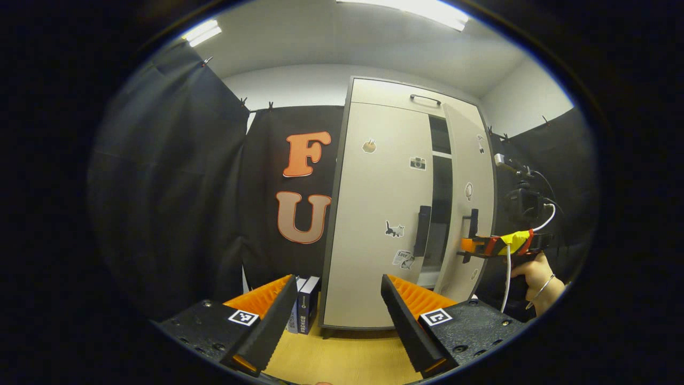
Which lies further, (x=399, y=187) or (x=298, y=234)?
(x=298, y=234)

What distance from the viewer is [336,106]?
1.015 metres

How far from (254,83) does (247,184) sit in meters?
1.239

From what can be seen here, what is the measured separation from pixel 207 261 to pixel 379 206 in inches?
37.13

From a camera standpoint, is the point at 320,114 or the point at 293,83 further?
the point at 293,83

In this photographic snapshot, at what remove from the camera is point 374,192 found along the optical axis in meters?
0.430

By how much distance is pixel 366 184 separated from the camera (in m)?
0.433

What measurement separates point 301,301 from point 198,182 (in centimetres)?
76.5

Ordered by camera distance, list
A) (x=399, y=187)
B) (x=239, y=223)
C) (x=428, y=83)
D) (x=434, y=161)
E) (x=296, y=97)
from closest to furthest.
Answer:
(x=399, y=187) → (x=434, y=161) → (x=239, y=223) → (x=296, y=97) → (x=428, y=83)

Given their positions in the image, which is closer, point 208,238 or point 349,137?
point 349,137

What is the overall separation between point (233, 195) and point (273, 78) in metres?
1.307

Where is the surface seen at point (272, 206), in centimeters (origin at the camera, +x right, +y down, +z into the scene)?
(-40.2, 7.7, 96.0)

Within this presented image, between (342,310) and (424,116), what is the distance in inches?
28.78

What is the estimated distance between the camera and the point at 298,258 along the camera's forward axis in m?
0.930

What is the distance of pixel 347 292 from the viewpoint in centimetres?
40.5

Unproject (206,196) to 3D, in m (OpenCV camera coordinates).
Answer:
(-0.700, 0.007, 0.695)

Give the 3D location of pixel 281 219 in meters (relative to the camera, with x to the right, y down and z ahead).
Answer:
(-0.341, 0.160, 0.948)

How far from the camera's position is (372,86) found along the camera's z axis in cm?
47.8

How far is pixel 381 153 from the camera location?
1.449ft

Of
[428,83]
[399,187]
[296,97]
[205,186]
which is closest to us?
[399,187]

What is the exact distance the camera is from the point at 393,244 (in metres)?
0.413

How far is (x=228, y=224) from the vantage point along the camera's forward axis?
86.2 centimetres

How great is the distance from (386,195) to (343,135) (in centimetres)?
22.1
